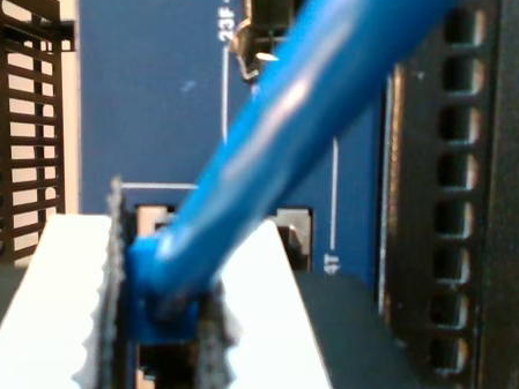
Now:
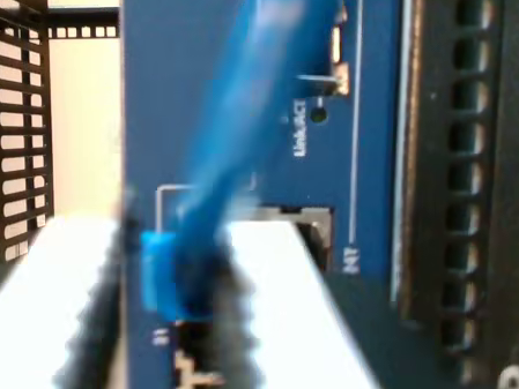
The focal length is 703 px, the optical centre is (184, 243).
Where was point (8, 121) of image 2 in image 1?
[18, 131]
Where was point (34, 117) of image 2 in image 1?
[45, 127]
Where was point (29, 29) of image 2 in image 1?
[41, 39]
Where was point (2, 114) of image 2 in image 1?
[12, 124]
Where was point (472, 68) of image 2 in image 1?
[465, 43]
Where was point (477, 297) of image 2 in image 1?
[471, 311]
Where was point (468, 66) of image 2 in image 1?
[461, 42]
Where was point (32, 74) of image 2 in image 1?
[45, 84]
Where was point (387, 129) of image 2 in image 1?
[371, 119]
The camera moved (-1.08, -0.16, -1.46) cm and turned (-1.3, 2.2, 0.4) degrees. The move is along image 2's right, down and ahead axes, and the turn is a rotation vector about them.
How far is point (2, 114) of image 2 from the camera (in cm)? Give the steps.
In image 1: (12, 124)
Lens distortion: small
Corrected for the turn = (12, 124) rotated by (1.3, -2.2, -0.4) degrees = (-19, 108)
Parallax in x = -19 − 2 = -21 px
Pixels from centre = -19 − 184 = -203 px
Depth = (focal length × move right − pixels from centre × move ahead) / parallax = (703 × (-1.08) − (-203) × (-1.46)) / (-21) = (-759.24 − 296.38) / (-21) = -1055.62 / (-21) = 50.3 cm
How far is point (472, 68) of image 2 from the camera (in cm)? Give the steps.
In image 1: (465, 43)
Lens distortion: small
Corrected for the turn = (465, 43) rotated by (1.3, -2.2, -0.4) degrees = (434, 27)
Parallax in y = 27 − 68 = -41 px
Pixels from centre = 27 − 243 = -216 px
Depth = (focal length × move down − pixels from centre × move ahead) / parallax = (703 × (-0.16) − (-216) × (-1.46)) / (-41) = (-112.48 − 315.36) / (-41) = -427.84 / (-41) = 10.4 cm
